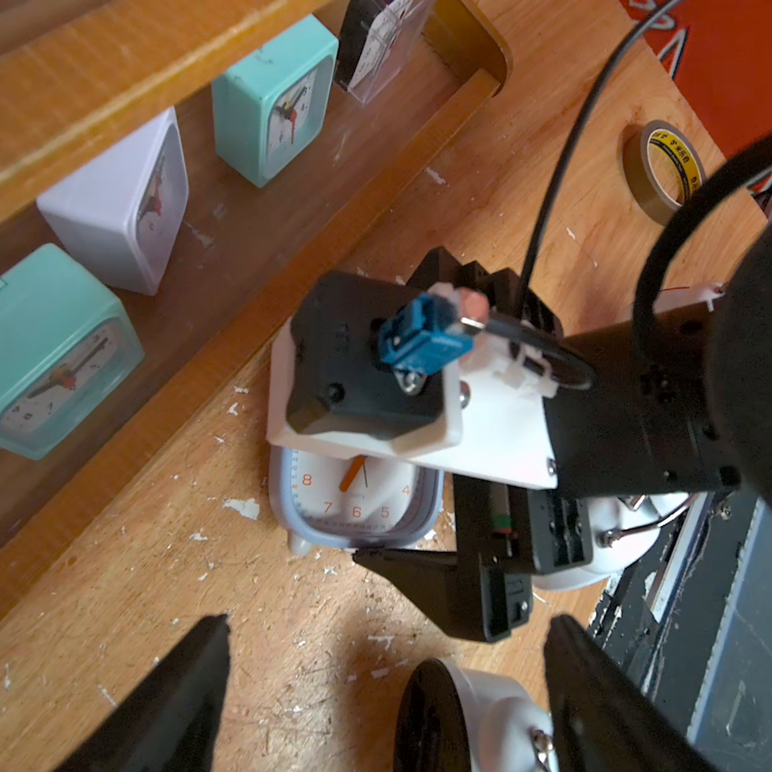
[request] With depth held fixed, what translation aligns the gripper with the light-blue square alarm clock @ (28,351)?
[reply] left by 4 inches / up by 1 inch
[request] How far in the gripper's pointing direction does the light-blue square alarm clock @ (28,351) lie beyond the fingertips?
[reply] 3 inches
